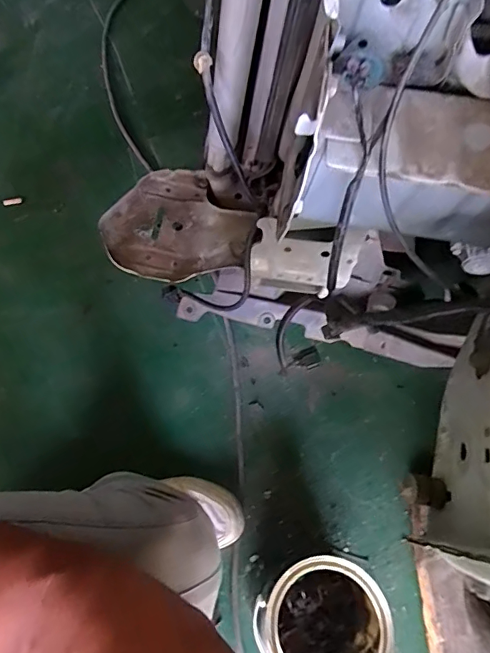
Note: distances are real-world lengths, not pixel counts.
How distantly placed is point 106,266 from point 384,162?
0.644 m

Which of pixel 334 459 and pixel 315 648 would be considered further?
pixel 334 459

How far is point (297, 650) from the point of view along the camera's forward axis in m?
0.720

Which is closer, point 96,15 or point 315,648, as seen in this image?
point 315,648

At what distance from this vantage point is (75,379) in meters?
0.801

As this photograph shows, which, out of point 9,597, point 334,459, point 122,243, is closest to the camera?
point 9,597

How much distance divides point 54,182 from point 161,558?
820mm

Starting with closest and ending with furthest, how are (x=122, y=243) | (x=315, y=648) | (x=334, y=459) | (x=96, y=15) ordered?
(x=122, y=243), (x=315, y=648), (x=334, y=459), (x=96, y=15)

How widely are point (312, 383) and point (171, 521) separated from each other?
568mm

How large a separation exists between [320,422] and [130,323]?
38.7 centimetres

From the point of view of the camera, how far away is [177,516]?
0.336 m

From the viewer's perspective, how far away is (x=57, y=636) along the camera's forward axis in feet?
0.727

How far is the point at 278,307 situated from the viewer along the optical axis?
79.6cm

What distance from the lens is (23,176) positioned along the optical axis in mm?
884

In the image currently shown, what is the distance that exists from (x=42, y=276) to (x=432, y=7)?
71.9 centimetres

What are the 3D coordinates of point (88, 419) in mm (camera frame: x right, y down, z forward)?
(-274, 162, 793)

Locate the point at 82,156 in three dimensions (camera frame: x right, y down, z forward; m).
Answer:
(-0.340, -0.357, 0.937)

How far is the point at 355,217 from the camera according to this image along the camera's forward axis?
0.417 m

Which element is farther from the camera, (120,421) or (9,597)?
(120,421)

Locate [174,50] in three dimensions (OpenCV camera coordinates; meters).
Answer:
(-0.183, -0.703, 1.158)

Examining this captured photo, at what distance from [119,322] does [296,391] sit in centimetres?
34.7

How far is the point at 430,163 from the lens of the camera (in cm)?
33.8

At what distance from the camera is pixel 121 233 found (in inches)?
24.19
